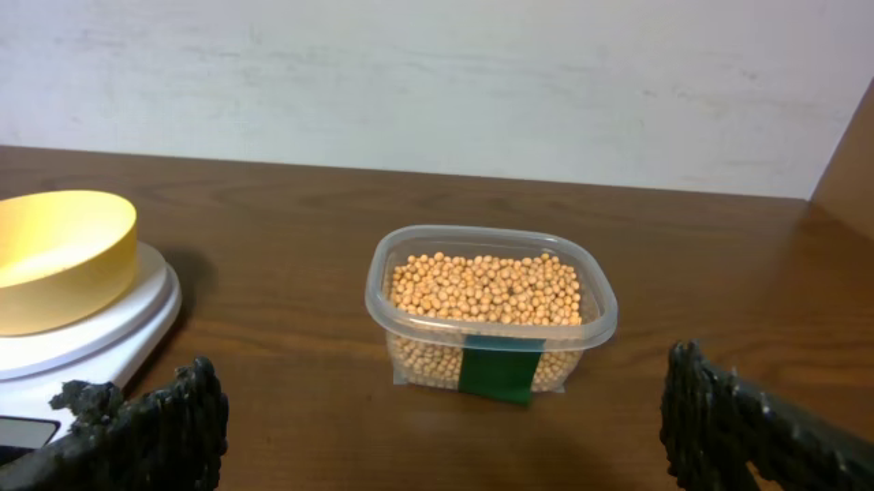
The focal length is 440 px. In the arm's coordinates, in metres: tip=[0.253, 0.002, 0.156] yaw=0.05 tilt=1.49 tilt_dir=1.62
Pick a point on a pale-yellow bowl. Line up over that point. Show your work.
Pale-yellow bowl: at (68, 229)
Going straight down, the gripper lands: below the image
Error right in the image ≈ -0.270 m
Error up in the image ≈ 0.224 m
Image right, in the arm's axes = (cos(yaw), sin(yaw)) = (cos(0.05), sin(0.05)) = (0.999, 0.050)
Image up, in the arm's axes = (-sin(yaw), cos(yaw)) = (-0.050, 0.999)
Move = error right × image right + error up × image up = -0.270 × (0.999, 0.050) + 0.224 × (-0.050, 0.999) = (-0.281, 0.210) m
New position = tip + move = (0.253, 0.002) + (-0.281, 0.210) = (-0.028, 0.212) m
Length of the move = √((-0.281)² + 0.210²) = 0.351 m
Lined up before the move (within 0.02 m)? 0.351 ≥ 0.02, so no
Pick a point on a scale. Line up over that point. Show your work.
Scale: at (96, 349)
Going straight down, the gripper lands: below the image
Error right in the image ≈ -0.203 m
Error up in the image ≈ 0.138 m
Image right, in the arm's axes = (cos(yaw), sin(yaw)) = (cos(0.05), sin(0.05)) = (0.999, 0.050)
Image up, in the arm's axes = (-sin(yaw), cos(yaw)) = (-0.050, 0.999)
Move = error right × image right + error up × image up = -0.203 × (0.999, 0.050) + 0.138 × (-0.050, 0.999) = (-0.210, 0.128) m
New position = tip + move = (0.253, 0.002) + (-0.210, 0.128) = (0.043, 0.130) m
Length of the move = √((-0.210)² + 0.128²) = 0.246 m
Lined up before the move (within 0.02 m)? 0.246 ≥ 0.02, so no
